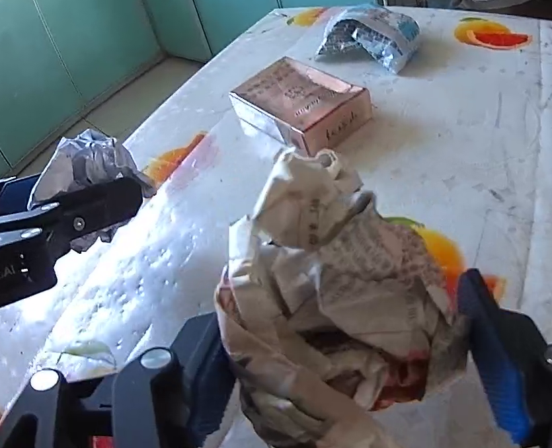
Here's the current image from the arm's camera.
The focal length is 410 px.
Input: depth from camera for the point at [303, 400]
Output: 86 mm.
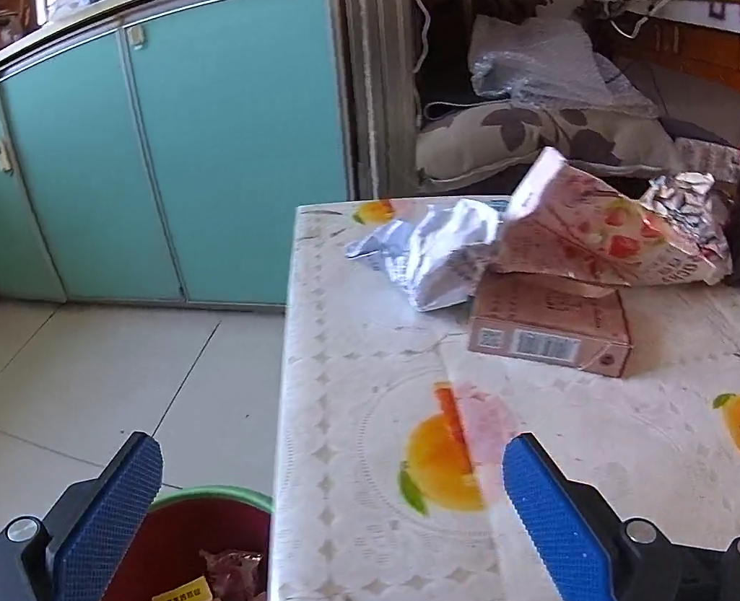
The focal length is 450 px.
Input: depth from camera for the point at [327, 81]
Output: 682 mm.
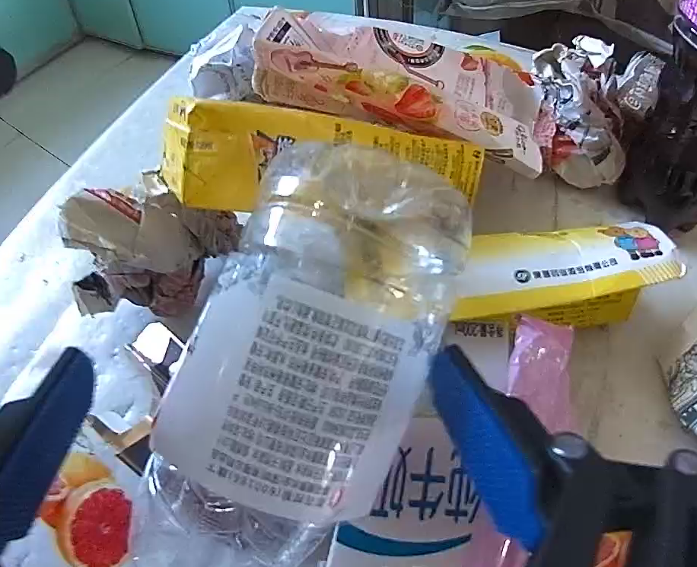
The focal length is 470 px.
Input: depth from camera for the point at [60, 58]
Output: 1269 mm.
